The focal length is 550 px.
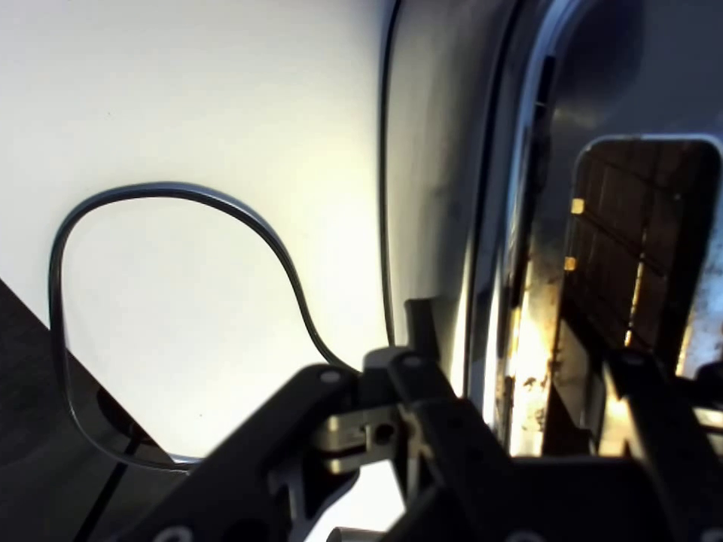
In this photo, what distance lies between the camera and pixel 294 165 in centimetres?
31.5

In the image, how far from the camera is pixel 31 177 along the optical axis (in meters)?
0.318

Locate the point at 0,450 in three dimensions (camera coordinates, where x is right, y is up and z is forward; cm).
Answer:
(-47.3, -23.6, 75.0)

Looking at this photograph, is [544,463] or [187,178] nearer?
[544,463]

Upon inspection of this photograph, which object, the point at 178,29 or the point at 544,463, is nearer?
the point at 544,463

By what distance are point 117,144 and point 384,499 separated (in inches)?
11.48

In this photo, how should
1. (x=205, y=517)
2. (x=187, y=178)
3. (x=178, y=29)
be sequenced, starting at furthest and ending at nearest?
1. (x=187, y=178)
2. (x=178, y=29)
3. (x=205, y=517)

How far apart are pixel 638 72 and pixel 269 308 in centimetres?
26.1

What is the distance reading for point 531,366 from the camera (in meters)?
0.151

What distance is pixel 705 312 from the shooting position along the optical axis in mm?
148

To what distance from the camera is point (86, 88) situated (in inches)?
11.80

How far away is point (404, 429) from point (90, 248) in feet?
0.928

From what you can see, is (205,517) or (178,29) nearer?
(205,517)

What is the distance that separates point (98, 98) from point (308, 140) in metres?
0.112

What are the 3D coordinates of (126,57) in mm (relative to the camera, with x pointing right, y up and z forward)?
(-121, 111, 294)

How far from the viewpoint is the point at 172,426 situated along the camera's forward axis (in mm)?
382

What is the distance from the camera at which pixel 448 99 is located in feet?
0.519

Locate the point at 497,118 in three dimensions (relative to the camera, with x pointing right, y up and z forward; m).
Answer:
(0.033, 0.037, 0.133)

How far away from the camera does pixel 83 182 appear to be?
31.9 cm

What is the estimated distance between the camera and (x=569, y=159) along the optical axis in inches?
5.36

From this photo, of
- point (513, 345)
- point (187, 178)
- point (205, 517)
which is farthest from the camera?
point (187, 178)

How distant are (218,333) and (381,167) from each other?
0.485 ft

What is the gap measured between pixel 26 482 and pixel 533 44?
1.439 meters
